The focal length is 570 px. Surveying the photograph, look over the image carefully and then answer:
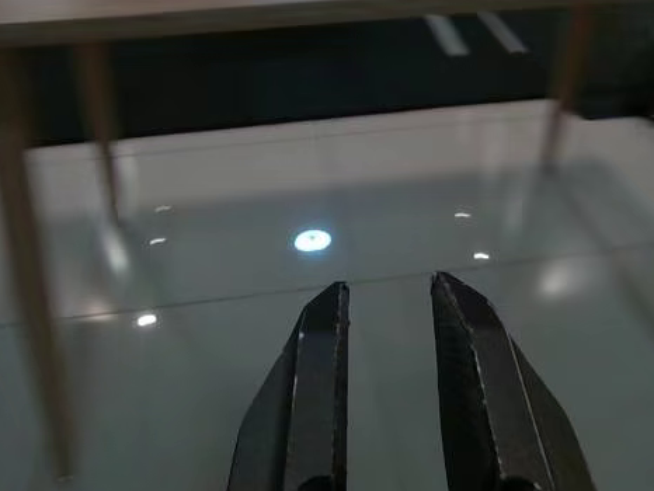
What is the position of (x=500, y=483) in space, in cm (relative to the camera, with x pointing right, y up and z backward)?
(2.1, -2.8, -6.8)

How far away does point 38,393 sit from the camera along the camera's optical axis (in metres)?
0.854

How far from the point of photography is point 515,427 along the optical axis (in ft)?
0.228

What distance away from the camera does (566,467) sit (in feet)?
0.216

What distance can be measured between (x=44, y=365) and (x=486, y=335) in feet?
2.855

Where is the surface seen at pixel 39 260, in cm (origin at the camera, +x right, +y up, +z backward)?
(-37.8, -1.9, -76.8)

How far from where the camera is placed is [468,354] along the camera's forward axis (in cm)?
8.1

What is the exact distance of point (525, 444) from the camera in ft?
0.222

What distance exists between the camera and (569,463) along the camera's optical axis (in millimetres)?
67

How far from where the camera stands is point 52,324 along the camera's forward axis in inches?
32.33

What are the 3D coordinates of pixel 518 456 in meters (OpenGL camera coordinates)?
(0.022, -0.025, -0.067)

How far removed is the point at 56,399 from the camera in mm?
859

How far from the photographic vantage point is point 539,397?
8.0cm
